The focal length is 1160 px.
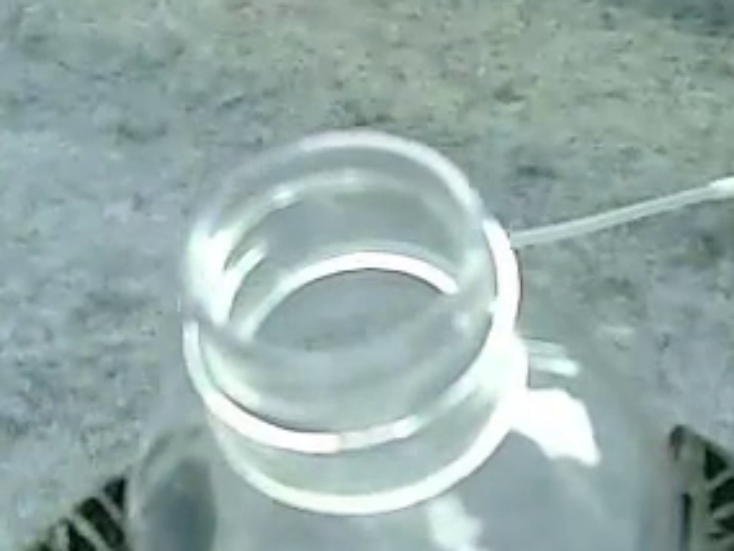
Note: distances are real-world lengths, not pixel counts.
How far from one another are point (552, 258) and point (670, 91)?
6.5 centimetres

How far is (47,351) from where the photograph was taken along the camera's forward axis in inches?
9.09

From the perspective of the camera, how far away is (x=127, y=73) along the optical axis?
28.8 cm

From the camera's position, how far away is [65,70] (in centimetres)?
28.9

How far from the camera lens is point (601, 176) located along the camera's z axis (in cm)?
26.3

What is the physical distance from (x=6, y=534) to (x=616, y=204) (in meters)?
0.14

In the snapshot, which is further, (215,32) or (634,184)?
(215,32)

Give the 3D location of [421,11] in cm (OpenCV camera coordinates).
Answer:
(1.4, -7.0, 30.5)

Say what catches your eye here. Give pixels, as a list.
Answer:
- bottle (356,382)

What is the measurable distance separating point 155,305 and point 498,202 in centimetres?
7.9

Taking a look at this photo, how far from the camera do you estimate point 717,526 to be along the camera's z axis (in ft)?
0.35

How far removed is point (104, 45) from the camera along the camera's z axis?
297 millimetres

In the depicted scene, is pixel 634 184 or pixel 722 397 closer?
pixel 722 397

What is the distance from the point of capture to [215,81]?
0.940 ft

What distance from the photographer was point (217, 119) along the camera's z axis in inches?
10.89

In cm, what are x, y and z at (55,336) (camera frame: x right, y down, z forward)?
(-6.3, 1.2, 23.3)
